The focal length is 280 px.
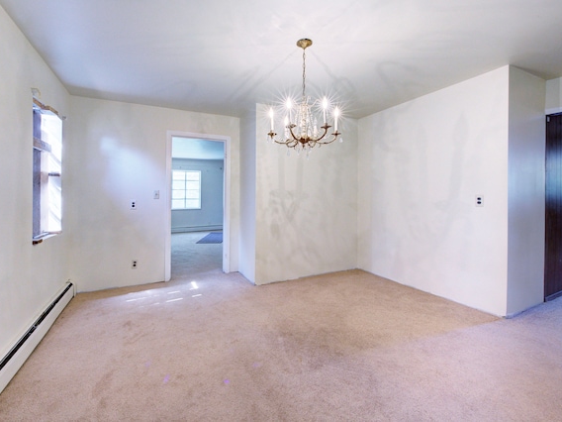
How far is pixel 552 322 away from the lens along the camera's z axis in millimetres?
2786

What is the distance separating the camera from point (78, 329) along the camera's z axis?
2.49 meters

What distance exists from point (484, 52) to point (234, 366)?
3262mm

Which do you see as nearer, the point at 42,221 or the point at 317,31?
the point at 317,31

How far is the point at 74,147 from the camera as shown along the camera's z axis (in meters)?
3.36

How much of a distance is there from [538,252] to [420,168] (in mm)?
1484

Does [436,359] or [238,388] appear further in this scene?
[436,359]

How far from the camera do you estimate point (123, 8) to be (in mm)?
1795

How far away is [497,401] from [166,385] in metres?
2.01

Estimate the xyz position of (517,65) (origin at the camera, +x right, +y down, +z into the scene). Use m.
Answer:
(2.25, -1.38, 2.78)

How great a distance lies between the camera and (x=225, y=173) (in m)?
4.31

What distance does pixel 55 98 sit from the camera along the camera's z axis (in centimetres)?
281

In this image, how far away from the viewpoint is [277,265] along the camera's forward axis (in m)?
4.00

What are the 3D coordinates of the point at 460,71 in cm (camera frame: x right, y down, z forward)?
(178, -138, 288)

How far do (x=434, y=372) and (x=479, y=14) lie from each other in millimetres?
2458

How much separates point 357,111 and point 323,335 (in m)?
3.14

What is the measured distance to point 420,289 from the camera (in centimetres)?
367

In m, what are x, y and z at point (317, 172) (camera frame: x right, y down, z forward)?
(0.54, -0.57, 4.28)

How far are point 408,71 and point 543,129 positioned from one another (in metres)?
1.64

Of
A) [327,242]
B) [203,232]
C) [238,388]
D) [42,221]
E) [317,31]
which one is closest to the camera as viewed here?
[238,388]

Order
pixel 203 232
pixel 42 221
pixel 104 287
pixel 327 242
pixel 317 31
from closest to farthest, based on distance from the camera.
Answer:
pixel 317 31, pixel 42 221, pixel 104 287, pixel 327 242, pixel 203 232

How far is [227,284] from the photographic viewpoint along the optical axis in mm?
3819

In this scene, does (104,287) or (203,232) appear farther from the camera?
(203,232)
